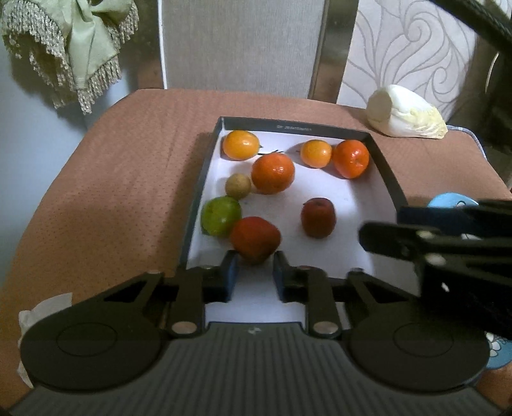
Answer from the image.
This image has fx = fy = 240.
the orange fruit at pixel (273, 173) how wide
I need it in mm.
40

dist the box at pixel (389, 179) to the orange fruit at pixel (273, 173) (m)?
0.114

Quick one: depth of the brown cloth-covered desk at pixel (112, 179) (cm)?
22.5

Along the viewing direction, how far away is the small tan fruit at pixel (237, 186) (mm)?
206

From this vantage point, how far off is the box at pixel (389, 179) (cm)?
20.5

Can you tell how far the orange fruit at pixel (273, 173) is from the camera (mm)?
202

